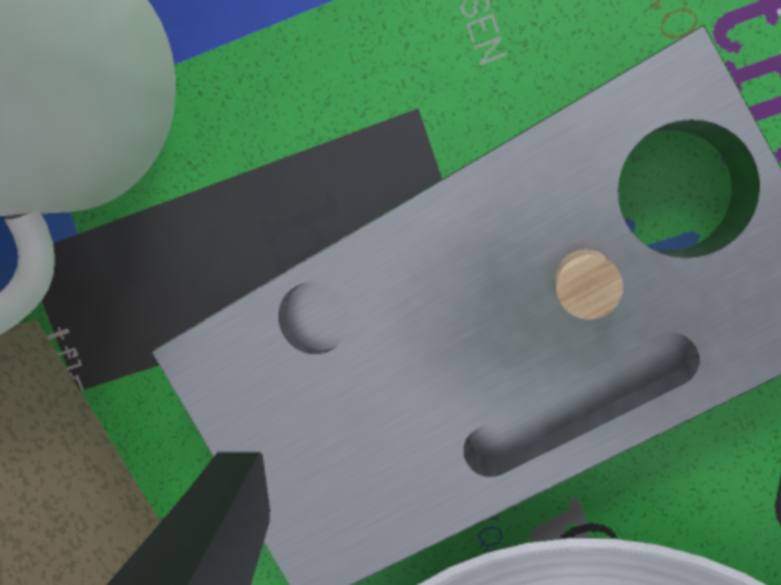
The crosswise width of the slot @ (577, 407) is 1.6 cm.
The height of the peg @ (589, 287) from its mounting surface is 1.8 cm.
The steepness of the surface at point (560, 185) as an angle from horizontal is 0°.
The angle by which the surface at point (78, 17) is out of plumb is 1°.
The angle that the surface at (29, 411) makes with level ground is 90°.
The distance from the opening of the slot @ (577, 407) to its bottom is 1.5 cm.
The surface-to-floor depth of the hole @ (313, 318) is 0.7 cm.
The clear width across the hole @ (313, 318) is 2.2 cm.
